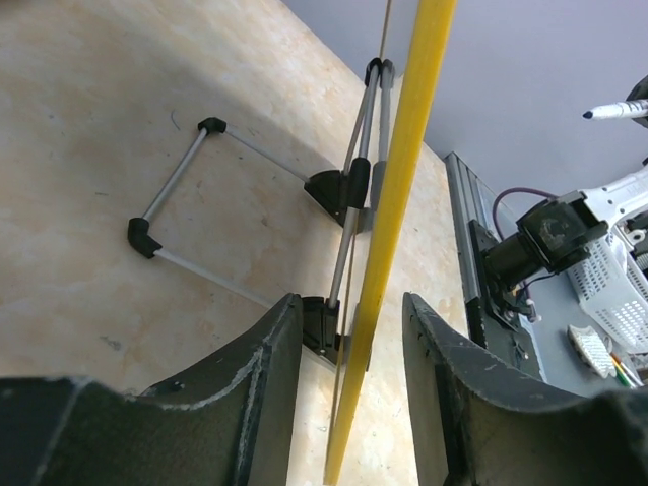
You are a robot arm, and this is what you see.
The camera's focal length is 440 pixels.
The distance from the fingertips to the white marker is 224 mm.
